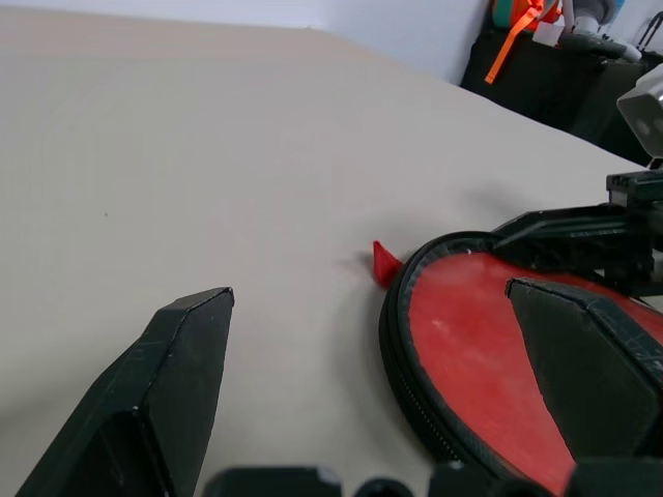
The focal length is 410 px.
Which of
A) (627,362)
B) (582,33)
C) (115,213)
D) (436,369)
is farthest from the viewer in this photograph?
(582,33)

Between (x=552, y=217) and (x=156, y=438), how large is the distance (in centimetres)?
22.2

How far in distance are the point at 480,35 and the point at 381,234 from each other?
1099mm

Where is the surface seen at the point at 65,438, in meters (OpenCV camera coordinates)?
(-0.037, 0.026, 0.055)

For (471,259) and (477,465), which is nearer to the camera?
(477,465)

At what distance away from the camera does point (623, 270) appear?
21.9cm

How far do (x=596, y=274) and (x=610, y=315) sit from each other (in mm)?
185

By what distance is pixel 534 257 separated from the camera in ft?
0.744

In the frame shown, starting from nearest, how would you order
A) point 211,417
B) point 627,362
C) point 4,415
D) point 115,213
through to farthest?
point 627,362, point 211,417, point 4,415, point 115,213

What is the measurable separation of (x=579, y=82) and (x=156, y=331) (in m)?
1.125

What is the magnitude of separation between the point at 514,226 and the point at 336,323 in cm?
12.1

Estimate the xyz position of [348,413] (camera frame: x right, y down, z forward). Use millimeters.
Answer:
(6, 60, 150)

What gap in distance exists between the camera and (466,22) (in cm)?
106.1

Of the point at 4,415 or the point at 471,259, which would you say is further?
the point at 471,259

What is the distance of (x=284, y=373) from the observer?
156mm

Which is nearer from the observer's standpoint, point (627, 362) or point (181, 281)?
point (627, 362)

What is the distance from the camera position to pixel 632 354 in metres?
0.064

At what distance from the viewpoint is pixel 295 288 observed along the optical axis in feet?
0.644

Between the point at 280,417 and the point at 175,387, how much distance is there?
82 mm

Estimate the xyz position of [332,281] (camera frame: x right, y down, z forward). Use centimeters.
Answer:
(-0.1, 1.5, 20.7)

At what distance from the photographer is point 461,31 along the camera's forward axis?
1.069 m

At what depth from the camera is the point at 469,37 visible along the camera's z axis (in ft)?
3.631

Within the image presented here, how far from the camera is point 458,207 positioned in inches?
11.92
